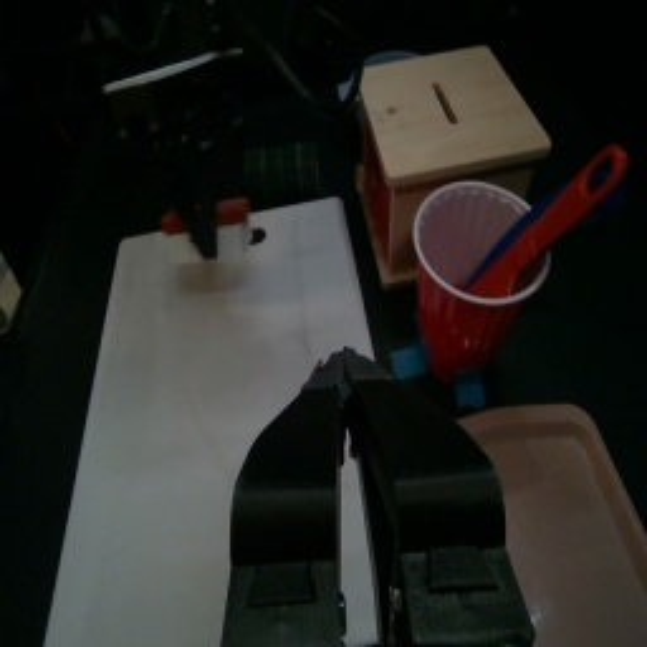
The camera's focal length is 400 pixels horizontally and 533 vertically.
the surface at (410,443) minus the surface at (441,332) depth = -21.4 cm
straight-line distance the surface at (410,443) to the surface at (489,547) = 2.1 cm
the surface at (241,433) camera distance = 32.9 cm
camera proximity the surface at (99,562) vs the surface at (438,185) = the surface at (99,562)
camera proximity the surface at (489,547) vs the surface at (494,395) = the surface at (489,547)
